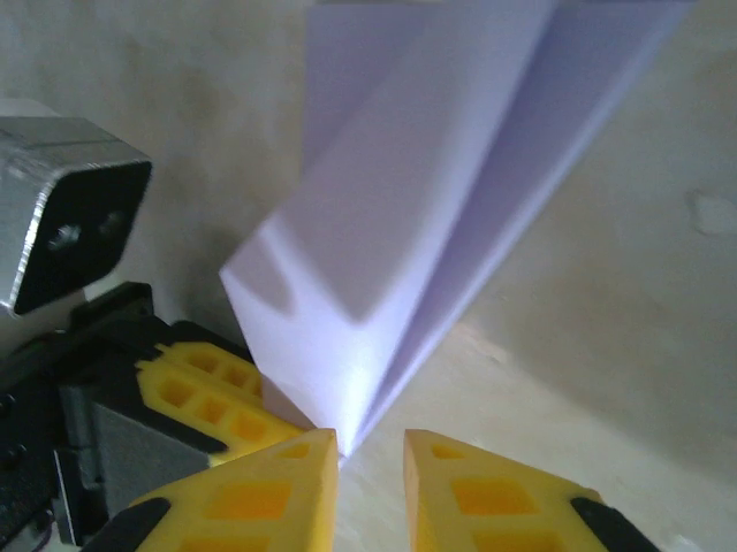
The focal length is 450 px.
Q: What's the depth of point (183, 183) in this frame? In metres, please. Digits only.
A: 0.170
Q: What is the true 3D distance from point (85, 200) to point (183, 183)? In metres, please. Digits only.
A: 0.063
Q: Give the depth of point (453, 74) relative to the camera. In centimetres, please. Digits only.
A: 10.0
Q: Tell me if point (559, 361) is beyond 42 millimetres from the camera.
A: Yes
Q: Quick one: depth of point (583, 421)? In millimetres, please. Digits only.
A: 103
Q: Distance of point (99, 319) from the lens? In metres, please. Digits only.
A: 0.159
